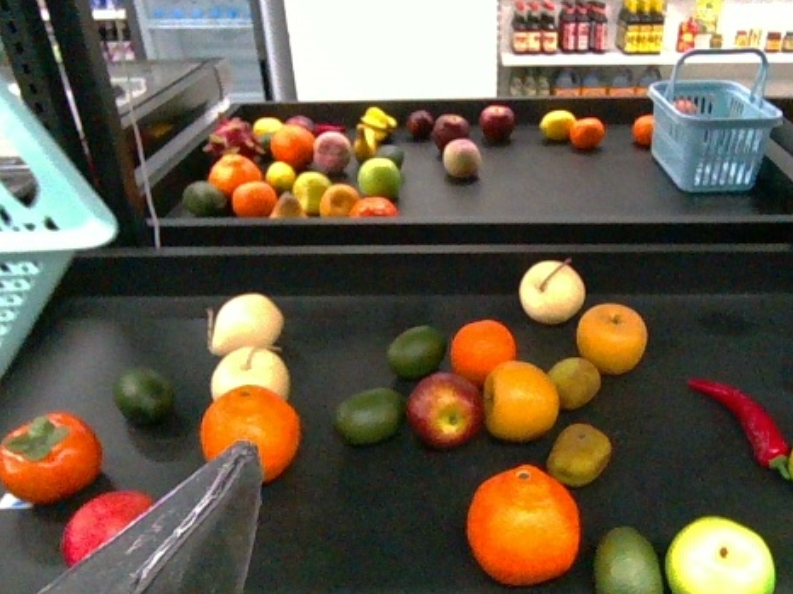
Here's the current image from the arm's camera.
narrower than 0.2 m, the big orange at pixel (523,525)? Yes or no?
yes
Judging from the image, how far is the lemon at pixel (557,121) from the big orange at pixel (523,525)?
about 1.244 m
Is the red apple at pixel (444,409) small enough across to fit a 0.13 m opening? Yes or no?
yes
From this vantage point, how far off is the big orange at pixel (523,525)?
about 0.543 m
